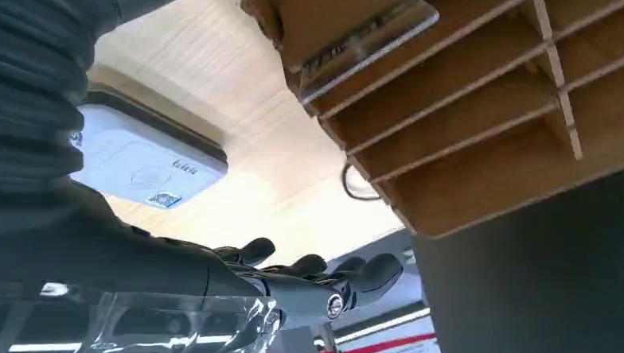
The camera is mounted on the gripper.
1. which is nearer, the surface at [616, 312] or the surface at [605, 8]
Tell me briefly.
Going with the surface at [605, 8].
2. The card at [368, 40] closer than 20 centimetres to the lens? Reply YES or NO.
YES.
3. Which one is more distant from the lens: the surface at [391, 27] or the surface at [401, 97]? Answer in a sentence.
I think the surface at [401, 97].
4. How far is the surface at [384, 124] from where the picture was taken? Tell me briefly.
Approximately 17.7 centimetres.
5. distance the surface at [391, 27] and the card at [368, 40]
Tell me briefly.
roughly 0.9 centimetres
